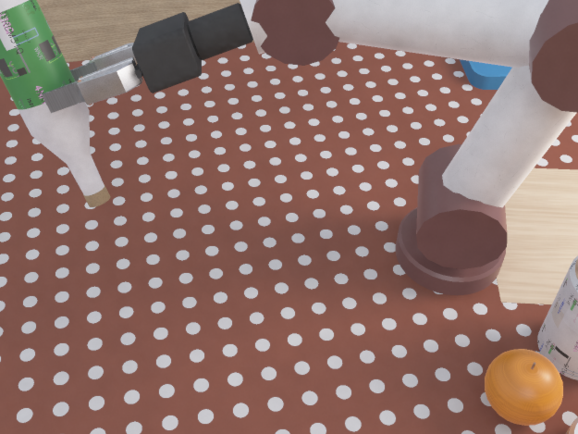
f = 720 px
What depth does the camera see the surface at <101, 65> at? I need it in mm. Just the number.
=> 888
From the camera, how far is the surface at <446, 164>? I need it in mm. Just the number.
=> 876
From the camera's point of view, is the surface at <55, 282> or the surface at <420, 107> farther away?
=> surface at <420, 107>
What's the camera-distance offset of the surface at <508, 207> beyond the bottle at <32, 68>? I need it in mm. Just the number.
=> 215
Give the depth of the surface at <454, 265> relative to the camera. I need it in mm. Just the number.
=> 885
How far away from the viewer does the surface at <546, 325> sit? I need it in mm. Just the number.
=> 836
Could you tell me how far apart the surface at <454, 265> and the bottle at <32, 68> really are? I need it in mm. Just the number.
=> 551
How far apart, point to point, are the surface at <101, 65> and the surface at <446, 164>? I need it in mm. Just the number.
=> 445
